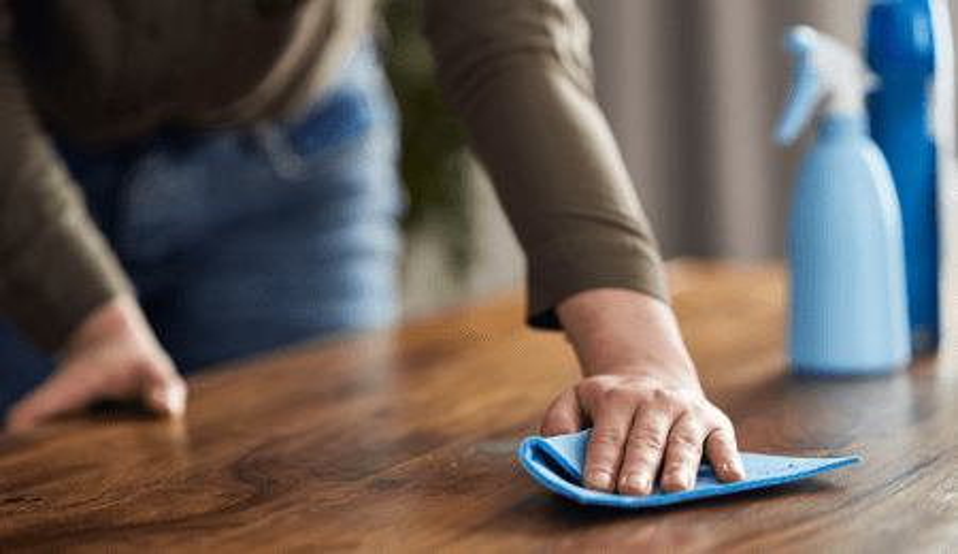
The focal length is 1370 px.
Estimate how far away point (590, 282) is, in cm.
88.1
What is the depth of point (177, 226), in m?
1.309
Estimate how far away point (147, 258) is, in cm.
132.4
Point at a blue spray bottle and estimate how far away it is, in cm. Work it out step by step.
Position in the image: (839, 220)
Edges: (818, 33), (856, 373)
Apparent size = √((856 − 818)² + (373 − 33)²) = 342 px
Real size ≈ 24.7 cm
Depth = focal length × real size / apparent size = 1370 × 24.7 / 342 = 98.9 cm
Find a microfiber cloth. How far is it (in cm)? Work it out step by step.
Position in the image: (571, 461)
Edges: (524, 465), (856, 461)
Apparent size = √((856 − 524)² + (465 − 461)²) = 332 px
Real size ≈ 18.1 cm
Depth = focal length × real size / apparent size = 1370 × 18.1 / 332 = 74.7 cm
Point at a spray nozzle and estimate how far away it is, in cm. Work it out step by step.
Position in the image: (820, 79)
Edges: (788, 143), (837, 41)
Apparent size = √((837 − 788)² + (143 − 41)²) = 113 px
Real size ≈ 8.1 cm
Depth = focal length × real size / apparent size = 1370 × 8.1 / 113 = 98.2 cm
